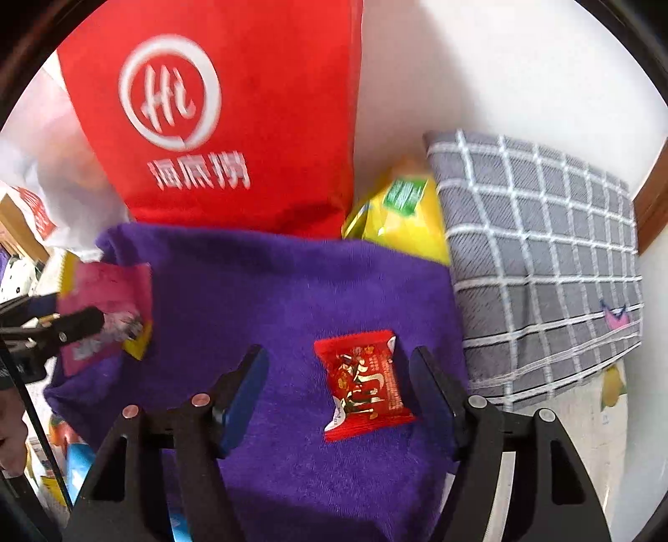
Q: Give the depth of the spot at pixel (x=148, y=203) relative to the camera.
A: 18.4 centimetres
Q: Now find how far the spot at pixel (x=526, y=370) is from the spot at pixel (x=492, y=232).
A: 10.4 centimetres
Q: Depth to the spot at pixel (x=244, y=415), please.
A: 7.6 centimetres
